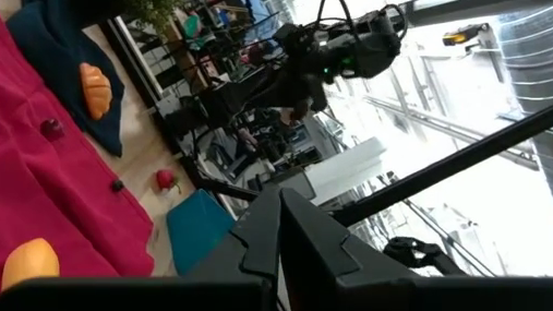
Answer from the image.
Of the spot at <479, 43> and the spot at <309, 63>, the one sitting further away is the spot at <479, 43>.
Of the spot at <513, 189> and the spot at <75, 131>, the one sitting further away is the spot at <513, 189>.
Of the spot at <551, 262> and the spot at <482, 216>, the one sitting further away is the spot at <482, 216>.
